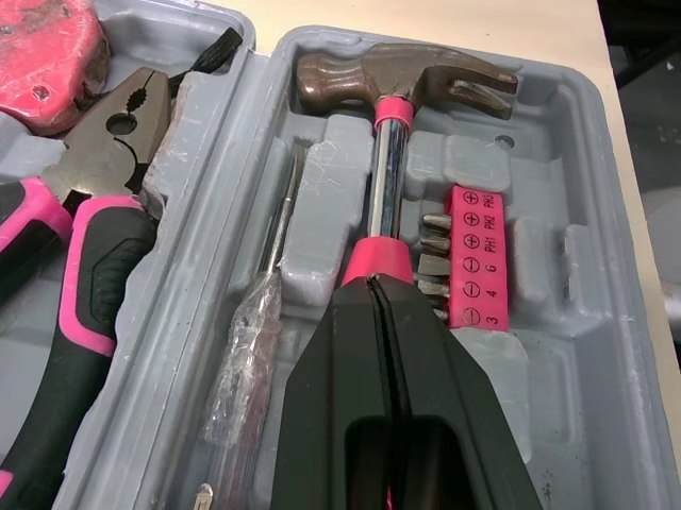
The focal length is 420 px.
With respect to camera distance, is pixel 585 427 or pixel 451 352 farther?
pixel 585 427

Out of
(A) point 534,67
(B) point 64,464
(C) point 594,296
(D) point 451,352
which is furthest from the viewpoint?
(A) point 534,67

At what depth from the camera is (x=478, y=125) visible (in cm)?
15.8

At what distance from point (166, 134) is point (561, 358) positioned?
0.138 m

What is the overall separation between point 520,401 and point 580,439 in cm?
2.4

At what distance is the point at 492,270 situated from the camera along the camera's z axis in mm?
117

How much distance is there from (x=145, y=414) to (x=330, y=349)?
2.12 inches

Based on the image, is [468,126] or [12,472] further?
[468,126]

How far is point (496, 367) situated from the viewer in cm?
10.4

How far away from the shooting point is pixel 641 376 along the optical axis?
0.338 ft

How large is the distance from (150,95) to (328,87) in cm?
6.1

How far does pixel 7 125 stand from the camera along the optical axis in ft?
0.427

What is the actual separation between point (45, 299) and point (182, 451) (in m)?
0.059

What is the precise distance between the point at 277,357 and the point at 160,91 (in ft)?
0.327

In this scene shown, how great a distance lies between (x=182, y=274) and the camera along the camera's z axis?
0.360 ft

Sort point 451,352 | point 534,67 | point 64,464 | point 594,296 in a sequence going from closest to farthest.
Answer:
point 451,352, point 64,464, point 594,296, point 534,67

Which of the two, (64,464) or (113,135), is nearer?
(64,464)

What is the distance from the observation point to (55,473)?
0.090 metres

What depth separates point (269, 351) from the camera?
0.354ft

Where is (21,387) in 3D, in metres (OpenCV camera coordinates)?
(-0.080, 0.032, 0.101)

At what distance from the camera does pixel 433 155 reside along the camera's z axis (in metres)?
0.135

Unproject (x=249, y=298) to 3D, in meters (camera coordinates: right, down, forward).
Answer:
(-0.025, 0.010, 0.113)

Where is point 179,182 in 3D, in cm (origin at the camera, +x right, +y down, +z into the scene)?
(-4.9, -2.4, 12.5)
